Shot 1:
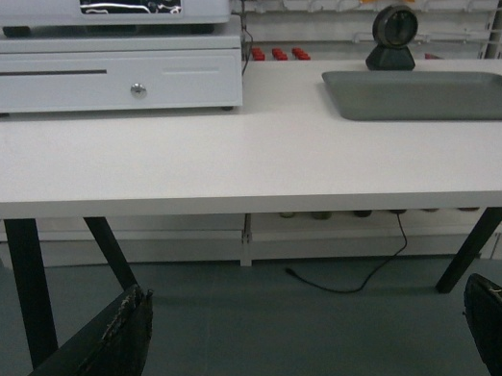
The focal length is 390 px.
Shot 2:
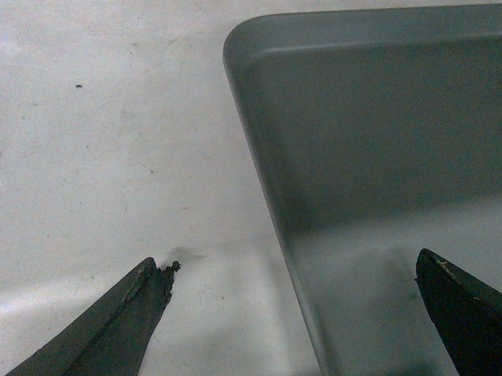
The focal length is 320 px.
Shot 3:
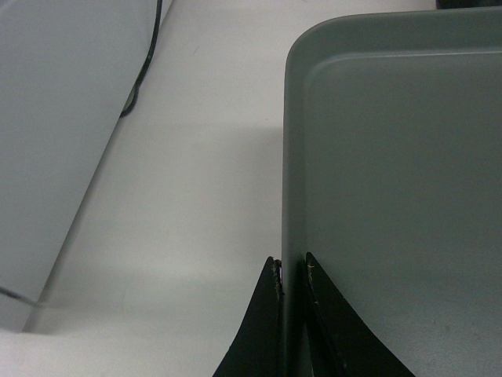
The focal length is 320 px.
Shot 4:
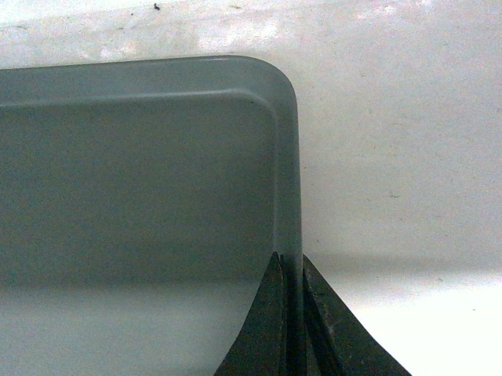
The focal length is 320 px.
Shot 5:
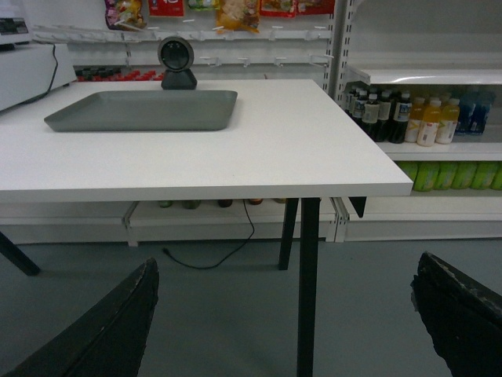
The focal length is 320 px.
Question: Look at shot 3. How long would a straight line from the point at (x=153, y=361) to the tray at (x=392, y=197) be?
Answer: 14.0 centimetres

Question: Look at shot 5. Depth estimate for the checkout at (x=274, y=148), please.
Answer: 52.1 centimetres

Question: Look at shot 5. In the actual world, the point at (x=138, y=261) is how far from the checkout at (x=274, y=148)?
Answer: 108.1 centimetres

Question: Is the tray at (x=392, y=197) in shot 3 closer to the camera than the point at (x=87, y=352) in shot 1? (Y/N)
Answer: N

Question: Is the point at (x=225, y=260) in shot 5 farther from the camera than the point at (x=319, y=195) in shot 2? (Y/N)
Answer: Y

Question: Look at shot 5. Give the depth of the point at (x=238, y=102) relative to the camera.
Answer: 77.2 centimetres

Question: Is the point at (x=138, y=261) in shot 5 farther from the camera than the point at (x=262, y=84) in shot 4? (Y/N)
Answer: Y

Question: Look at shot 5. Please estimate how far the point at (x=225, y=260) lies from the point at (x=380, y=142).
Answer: 86.3 centimetres

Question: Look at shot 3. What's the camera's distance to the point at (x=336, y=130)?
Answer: 13.4 centimetres

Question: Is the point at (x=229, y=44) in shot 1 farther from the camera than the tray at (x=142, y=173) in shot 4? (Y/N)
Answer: Y

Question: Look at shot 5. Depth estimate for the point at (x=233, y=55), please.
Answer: 145.0 centimetres

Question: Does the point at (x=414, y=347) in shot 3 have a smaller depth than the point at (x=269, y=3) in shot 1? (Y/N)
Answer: Y

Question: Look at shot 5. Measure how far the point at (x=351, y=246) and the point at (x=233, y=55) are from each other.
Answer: 103.7 centimetres

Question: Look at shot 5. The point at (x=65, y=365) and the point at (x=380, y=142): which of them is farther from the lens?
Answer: The point at (x=380, y=142)

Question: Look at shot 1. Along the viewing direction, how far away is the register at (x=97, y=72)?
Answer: 58.1 centimetres

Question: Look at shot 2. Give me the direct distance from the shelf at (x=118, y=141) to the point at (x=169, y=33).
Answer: 8.8 centimetres

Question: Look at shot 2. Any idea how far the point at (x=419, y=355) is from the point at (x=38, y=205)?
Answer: 14.1 centimetres

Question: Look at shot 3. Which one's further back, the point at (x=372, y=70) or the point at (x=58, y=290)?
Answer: The point at (x=58, y=290)

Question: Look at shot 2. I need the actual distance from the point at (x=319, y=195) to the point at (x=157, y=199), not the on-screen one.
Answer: 6.3 centimetres

